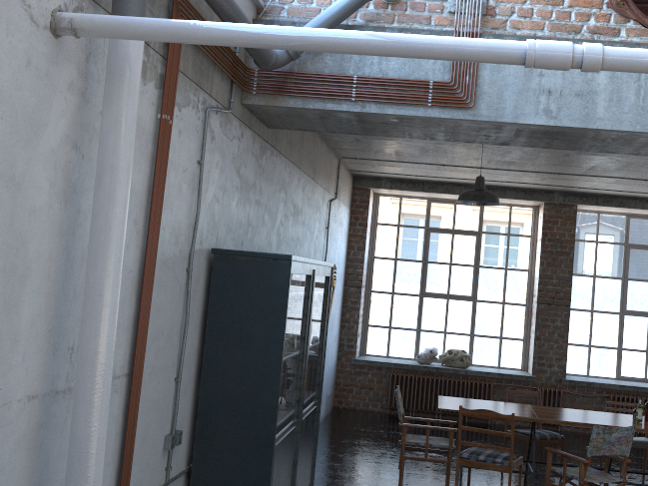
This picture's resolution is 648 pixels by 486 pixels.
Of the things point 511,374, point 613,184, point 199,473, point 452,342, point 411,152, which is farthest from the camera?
point 452,342

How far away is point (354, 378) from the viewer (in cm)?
1488

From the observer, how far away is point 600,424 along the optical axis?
9.10 metres

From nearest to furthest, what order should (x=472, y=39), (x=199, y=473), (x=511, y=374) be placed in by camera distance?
1. (x=472, y=39)
2. (x=199, y=473)
3. (x=511, y=374)

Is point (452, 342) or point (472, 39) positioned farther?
point (452, 342)

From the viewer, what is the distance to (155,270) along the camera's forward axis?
16.9ft

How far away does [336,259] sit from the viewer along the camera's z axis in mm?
13660

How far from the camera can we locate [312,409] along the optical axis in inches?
314

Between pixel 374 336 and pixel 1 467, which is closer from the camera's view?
pixel 1 467

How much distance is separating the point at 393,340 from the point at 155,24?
12.5 metres

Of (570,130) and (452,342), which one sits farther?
(452,342)

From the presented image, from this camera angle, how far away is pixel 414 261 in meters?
15.6

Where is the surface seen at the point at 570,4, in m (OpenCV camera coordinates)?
(1.87, -1.81, 6.56)

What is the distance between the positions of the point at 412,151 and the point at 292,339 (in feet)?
18.0

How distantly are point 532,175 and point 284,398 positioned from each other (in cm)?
744

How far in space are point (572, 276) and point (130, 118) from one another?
11.8 m

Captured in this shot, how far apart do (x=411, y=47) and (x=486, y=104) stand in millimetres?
3253

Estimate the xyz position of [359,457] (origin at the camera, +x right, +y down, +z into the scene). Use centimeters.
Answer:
(44, 262, 1094)

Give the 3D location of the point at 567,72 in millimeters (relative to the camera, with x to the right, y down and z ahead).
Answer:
(1806, -1265, 6438)

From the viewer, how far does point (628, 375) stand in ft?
49.3

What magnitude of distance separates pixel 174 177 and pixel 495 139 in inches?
121

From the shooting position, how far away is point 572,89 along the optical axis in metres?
6.43

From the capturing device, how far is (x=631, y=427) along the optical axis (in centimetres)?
843
